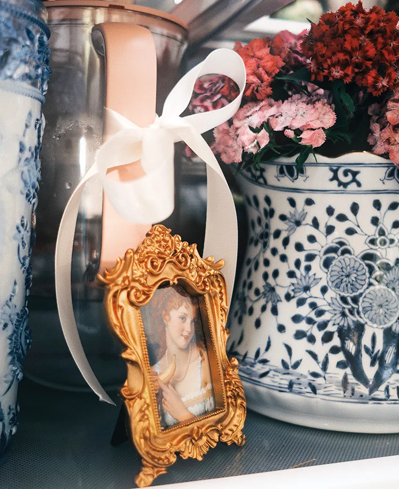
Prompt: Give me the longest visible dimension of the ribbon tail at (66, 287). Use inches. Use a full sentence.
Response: The actual length of the ribbon tail at (66, 287) is close to 5.1 inches.

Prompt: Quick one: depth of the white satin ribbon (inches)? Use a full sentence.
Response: Seen from the camera, the white satin ribbon lies at a depth of 18.2 inches.

